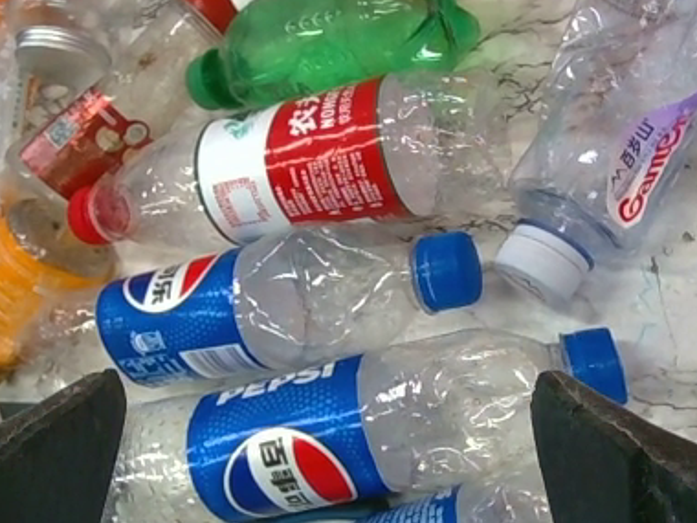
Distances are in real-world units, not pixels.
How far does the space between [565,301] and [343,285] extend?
0.283ft

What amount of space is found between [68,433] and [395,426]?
157mm

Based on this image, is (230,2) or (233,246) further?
(230,2)

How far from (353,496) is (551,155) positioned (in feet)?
0.493

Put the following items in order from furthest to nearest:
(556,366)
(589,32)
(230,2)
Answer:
(230,2) > (589,32) > (556,366)

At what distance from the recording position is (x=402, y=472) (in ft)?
0.868

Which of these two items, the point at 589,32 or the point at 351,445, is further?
the point at 589,32

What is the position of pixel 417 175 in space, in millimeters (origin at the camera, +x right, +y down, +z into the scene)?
(27, -33, 284)

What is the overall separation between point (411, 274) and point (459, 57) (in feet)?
0.323

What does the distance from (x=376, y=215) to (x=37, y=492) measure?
0.683 feet

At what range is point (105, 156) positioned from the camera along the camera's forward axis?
0.391 m

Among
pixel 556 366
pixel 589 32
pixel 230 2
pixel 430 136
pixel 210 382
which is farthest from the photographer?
pixel 230 2

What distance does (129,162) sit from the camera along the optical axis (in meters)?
0.364

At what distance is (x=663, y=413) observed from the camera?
0.263m

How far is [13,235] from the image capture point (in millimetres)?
377

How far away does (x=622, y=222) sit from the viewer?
25.7cm

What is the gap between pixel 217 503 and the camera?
0.285 m

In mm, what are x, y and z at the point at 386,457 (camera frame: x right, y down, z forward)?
(14, 73, 263)

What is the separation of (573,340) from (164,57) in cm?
26.0

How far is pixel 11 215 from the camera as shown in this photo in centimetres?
38.4

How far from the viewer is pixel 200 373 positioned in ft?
1.061

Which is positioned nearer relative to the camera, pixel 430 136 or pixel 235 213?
pixel 430 136

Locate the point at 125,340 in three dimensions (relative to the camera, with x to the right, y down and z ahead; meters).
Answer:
(-0.101, 0.036, 0.323)
